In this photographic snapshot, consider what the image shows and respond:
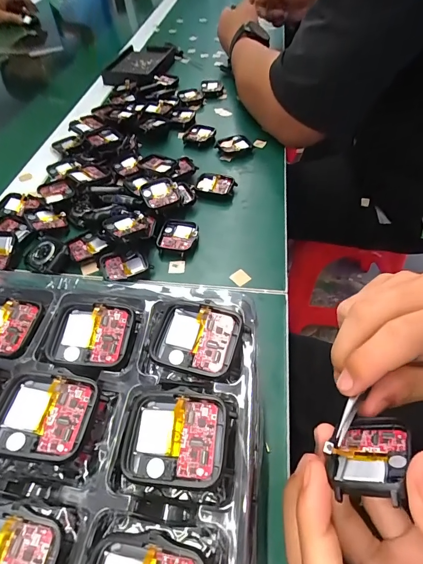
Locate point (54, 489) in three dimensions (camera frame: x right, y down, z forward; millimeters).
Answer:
(-67, 89, 147)

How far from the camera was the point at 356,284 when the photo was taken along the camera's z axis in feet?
4.279

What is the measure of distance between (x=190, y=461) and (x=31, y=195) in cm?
36.4

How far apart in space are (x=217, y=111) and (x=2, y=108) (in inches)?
64.42

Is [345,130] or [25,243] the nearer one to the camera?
[25,243]

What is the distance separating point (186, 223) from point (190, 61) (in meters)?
0.474

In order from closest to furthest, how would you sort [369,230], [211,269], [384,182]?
1. [211,269]
2. [384,182]
3. [369,230]

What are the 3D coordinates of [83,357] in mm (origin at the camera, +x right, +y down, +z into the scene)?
(-66, 39, 177)

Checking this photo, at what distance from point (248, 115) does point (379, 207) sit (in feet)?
1.079

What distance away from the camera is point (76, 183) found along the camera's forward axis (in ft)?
1.275

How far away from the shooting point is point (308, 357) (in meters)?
0.593

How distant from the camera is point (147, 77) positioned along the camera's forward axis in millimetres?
581

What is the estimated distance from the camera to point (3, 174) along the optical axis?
1.549m

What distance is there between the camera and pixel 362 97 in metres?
0.406

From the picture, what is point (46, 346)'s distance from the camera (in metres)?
0.180

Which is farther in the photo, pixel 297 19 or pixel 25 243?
pixel 297 19

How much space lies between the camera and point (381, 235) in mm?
703

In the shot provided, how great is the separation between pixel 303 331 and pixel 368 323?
3.258 ft

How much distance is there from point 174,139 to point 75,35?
1.339 meters

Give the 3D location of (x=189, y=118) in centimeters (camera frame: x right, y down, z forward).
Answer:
(-3.1, -23.8, 49.7)

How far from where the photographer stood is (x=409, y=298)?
189 mm

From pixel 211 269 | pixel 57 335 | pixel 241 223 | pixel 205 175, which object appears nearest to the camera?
pixel 57 335
